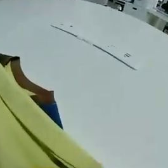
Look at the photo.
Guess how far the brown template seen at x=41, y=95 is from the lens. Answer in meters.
0.179
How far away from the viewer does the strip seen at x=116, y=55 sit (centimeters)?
30.3
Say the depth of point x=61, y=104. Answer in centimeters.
17.8
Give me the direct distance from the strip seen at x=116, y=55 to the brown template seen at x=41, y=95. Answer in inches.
7.9
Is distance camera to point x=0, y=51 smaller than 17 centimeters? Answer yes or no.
No.
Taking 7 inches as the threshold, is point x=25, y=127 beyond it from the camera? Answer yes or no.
No.
